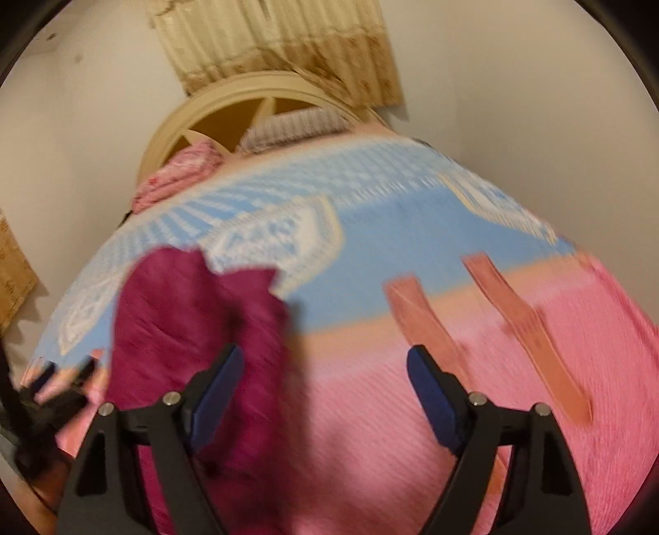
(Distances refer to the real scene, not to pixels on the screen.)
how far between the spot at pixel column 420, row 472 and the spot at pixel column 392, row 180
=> 59.2 cm
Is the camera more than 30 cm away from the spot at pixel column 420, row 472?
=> No
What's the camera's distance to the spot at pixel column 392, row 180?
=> 57.6 cm
